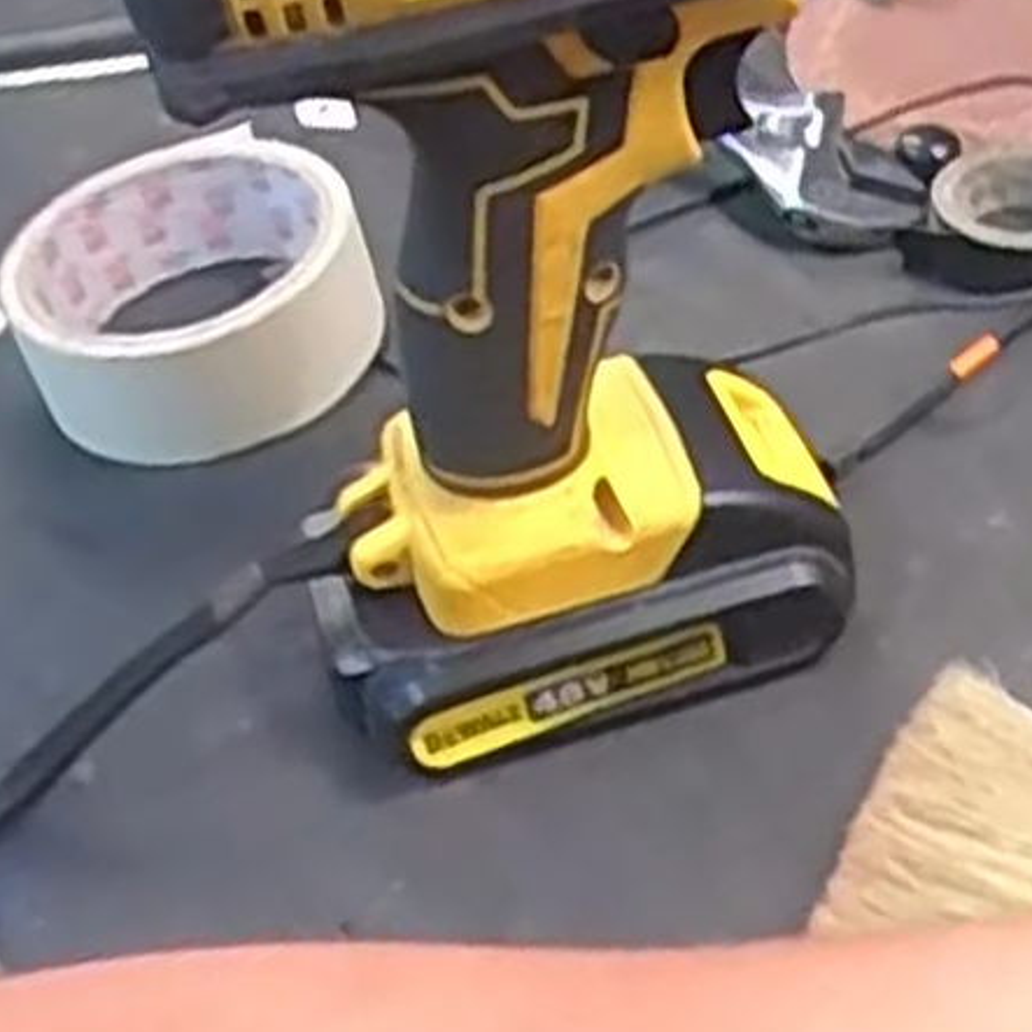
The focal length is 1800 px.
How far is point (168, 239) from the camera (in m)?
0.449
